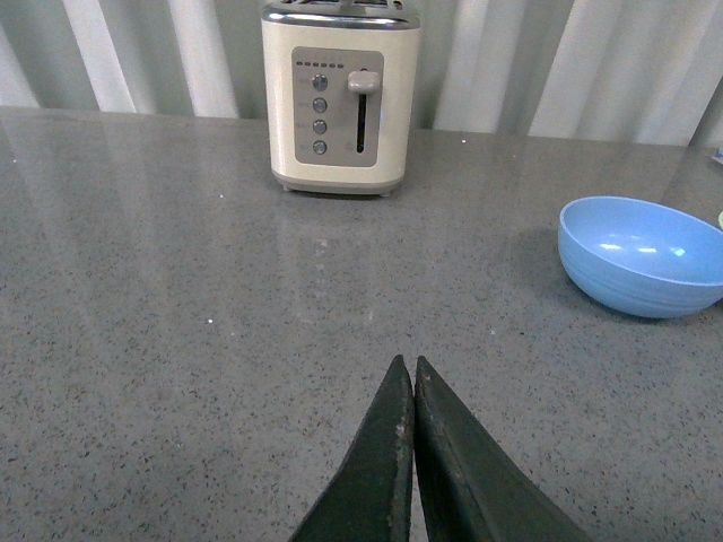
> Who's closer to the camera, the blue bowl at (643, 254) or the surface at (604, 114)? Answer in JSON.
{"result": "blue bowl at (643, 254)"}
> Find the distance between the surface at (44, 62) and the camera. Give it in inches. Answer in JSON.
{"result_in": 27.7}
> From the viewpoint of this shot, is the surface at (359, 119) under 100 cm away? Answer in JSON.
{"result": true}
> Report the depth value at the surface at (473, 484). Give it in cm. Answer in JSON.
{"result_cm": 6.4}
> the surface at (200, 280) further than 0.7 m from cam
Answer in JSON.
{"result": false}
